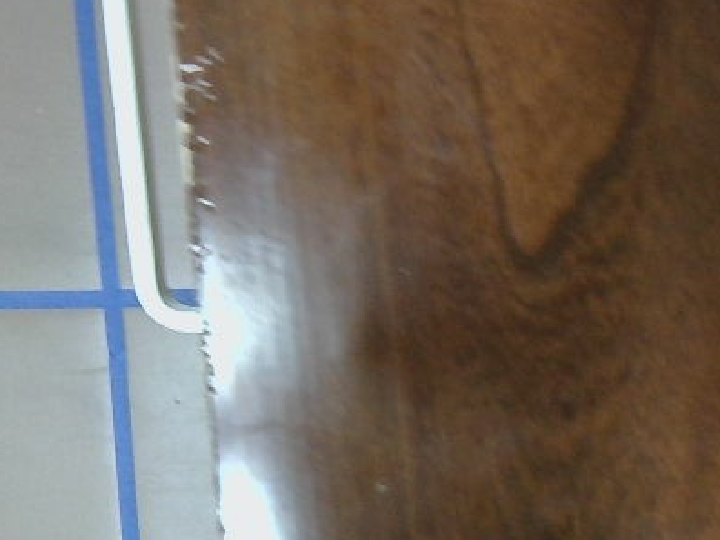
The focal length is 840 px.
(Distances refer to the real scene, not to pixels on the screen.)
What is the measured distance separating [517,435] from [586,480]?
1.7 cm

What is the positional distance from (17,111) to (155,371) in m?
0.137

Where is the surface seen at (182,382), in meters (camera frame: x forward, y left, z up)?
(0.433, 0.089, -0.057)

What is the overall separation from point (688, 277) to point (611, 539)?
5.5 cm

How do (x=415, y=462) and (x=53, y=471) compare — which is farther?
(x=53, y=471)

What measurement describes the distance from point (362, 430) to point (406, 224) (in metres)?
0.040

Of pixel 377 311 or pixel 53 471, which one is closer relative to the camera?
pixel 377 311

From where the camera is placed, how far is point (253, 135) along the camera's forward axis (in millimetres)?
158

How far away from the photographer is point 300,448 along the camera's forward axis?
0.162 metres

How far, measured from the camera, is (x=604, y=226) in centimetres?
15.9

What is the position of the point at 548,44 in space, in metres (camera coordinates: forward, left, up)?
(0.156, -0.035, 0.041)

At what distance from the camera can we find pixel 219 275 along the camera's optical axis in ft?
0.525

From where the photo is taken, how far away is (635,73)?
0.157 m

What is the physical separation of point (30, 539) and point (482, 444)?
1.147 ft

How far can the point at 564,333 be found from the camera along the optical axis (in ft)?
0.527

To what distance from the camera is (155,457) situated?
1.434 feet

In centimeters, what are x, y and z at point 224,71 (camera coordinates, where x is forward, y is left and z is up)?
(15.7, 2.4, 3.5)

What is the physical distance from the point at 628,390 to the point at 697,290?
2.4 centimetres

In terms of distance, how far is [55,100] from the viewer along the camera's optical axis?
412mm

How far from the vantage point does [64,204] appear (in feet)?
1.371

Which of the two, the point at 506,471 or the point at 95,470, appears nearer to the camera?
the point at 506,471
